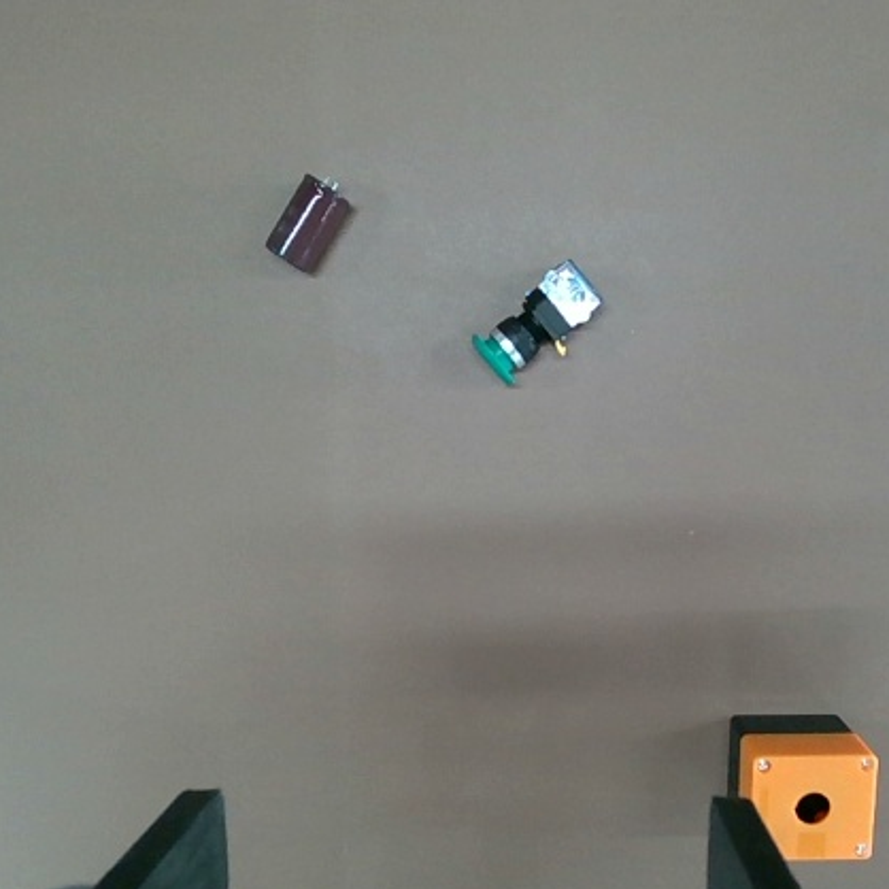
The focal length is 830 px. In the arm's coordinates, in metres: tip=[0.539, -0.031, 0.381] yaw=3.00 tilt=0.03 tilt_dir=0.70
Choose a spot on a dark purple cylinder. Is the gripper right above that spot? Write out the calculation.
Dark purple cylinder: pixel (311, 222)
Where the gripper would land: (517, 525)
Offset right in the image: about -0.120 m
Offset up in the image: about 0.189 m
Image right, in the arm's axes = (cos(yaw), sin(yaw)) = (cos(3.00), sin(3.00)) = (-0.990, 0.141)
Image up, in the arm's axes = (-sin(yaw), cos(yaw)) = (-0.141, -0.990)
Move = offset right * image right + offset up * image up = -0.120 * (-0.990, 0.141) + 0.189 * (-0.141, -0.990) = (0.092, -0.204) m
New position = tip + move = (0.539, -0.031) + (0.092, -0.204) = (0.631, -0.235) m
Length of the move = sqrt(0.092^2 + (-0.204)^2) = 0.224 m
Lined up (within 0.02 m)? 0.224 >= 0.02, so no
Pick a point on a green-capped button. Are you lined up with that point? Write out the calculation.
Green-capped button: pixel (537, 330)
Where the gripper would land: (517, 525)
Offset right in the image: about 0.015 m
Offset up in the image: about 0.123 m
Image right, in the arm's axes = (cos(yaw), sin(yaw)) = (cos(3.00), sin(3.00)) = (-0.990, 0.141)
Image up, in the arm's axes = (-sin(yaw), cos(yaw)) = (-0.141, -0.990)
Move = offset right * image right + offset up * image up = 0.015 * (-0.990, 0.141) + 0.123 * (-0.141, -0.990) = (-0.032, -0.120) m
New position = tip + move = (0.539, -0.031) + (-0.032, -0.120) = (0.507, -0.151) m
Length of the move = sqrt((-0.032)^2 + (-0.120)^2) = 0.124 m
Lined up (within 0.02 m)? 0.124 >= 0.02, so no
